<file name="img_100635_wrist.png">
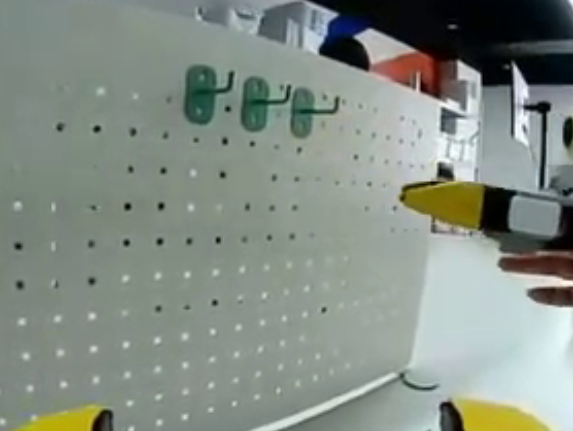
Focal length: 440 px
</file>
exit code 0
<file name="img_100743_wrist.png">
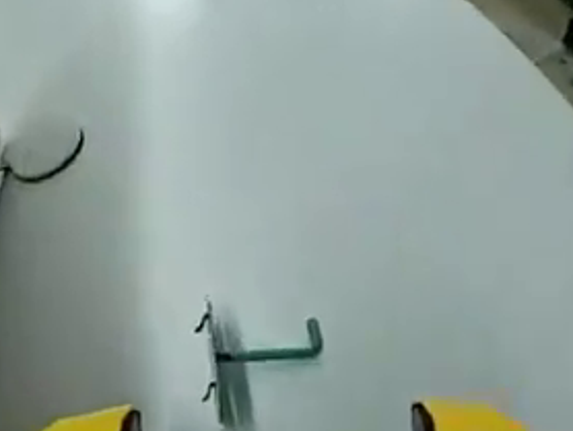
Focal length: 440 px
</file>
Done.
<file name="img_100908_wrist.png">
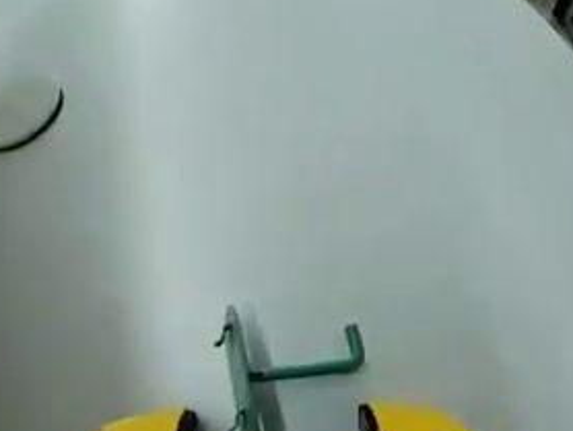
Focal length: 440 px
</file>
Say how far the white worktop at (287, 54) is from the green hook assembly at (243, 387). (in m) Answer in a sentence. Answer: The real-world distance between the white worktop at (287, 54) and the green hook assembly at (243, 387) is approximately 0.156 metres.
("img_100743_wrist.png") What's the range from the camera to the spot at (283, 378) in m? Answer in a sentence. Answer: The distance from the camera to the spot at (283, 378) is 0.152 metres.
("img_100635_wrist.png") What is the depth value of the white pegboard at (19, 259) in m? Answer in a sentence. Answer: In camera coordinates, the white pegboard at (19, 259) has a depth of 0.243 metres.
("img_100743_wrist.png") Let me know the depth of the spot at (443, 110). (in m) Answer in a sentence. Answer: The spot at (443, 110) lies at roughly 0.231 metres from the camera.
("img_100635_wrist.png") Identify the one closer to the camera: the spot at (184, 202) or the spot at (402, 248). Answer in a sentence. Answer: Of the spot at (184, 202) and the spot at (402, 248), the lower depth value goes to the spot at (184, 202).
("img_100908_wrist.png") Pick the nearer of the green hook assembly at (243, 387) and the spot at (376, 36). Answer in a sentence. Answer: Of the two, the green hook assembly at (243, 387) and the spot at (376, 36), the one nearest the camera is the green hook assembly at (243, 387).
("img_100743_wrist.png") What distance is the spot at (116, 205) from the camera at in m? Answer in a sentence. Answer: The camera sees the spot at (116, 205) at a depth of 0.205 metres.
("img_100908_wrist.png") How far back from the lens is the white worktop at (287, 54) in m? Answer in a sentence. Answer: The image puts the white worktop at (287, 54) at a depth of 0.205 metres.
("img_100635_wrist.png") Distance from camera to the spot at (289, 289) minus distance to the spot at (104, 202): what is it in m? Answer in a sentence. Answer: Behind the spot at (104, 202), at a greater camera distance, sits the spot at (289, 289), by 0.123 metres.
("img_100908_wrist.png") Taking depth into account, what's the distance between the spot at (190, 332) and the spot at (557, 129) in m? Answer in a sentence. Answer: The direct distance between the spot at (190, 332) and the spot at (557, 129) works out to 0.192 metres.
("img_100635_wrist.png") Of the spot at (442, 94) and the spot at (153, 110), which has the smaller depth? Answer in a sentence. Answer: Measured from the camera, the closer of the spot at (442, 94) and the spot at (153, 110) is the spot at (153, 110).
